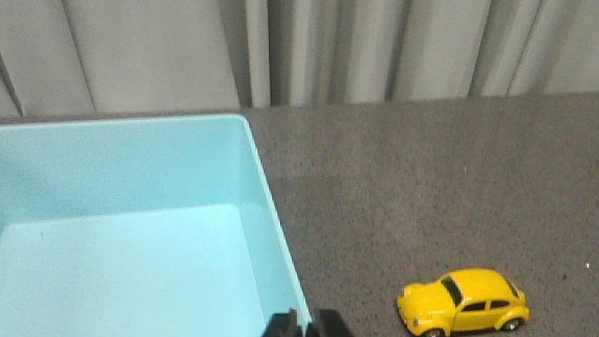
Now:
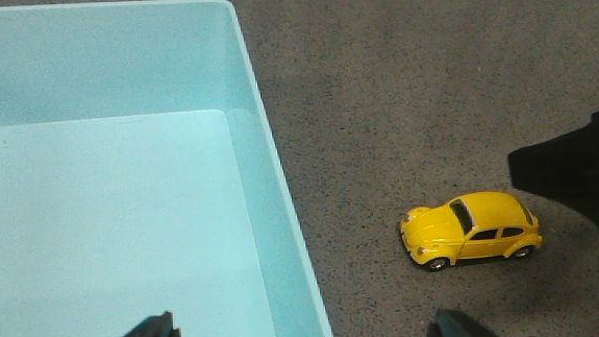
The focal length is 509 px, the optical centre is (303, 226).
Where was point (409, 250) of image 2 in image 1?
[406, 323]
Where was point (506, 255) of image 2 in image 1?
[497, 326]
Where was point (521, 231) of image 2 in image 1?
[508, 303]
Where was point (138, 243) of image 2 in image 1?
[156, 319]
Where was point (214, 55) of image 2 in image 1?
[229, 158]
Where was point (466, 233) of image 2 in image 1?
[457, 305]
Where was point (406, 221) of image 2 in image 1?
[402, 296]
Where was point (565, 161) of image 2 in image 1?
moved
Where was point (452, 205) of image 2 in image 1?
[443, 281]
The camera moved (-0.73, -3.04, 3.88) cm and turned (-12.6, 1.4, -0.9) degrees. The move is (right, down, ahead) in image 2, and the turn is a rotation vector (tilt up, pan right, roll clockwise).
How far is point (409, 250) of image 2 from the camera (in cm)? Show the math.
Same point in image 1: (406, 323)
Lens distortion: small
Corrected for the turn = (406, 323) rotated by (12.6, -1.4, 0.9) degrees = (391, 211)
Shift in y = 211 - 250 = -39 px
Pixels from centre = 211 - 226 = -15 px
Depth = (focal length * move down - pixels from centre * move ahead) / shift = (509 * (-3.04) - (-15) * 3.88) / (-39) = (-1547.36 - (-58.2)) / (-39) = -1489.16 / (-39) = 38.2 cm
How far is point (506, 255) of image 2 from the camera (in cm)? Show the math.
Same point in image 1: (497, 326)
Lens distortion: small
Corrected for the turn = (497, 326) rotated by (12.6, -1.4, 0.9) degrees = (479, 215)
Shift in y = 215 - 255 = -40 px
Pixels from centre = 215 - 226 = -11 px
Depth = (focal length * move down - pixels from centre * move ahead) / shift = (509 * (-3.04) - (-11) * 3.88) / (-40) = (-1547.36 - (-42.68)) / (-40) = -1504.68 / (-40) = 37.6 cm
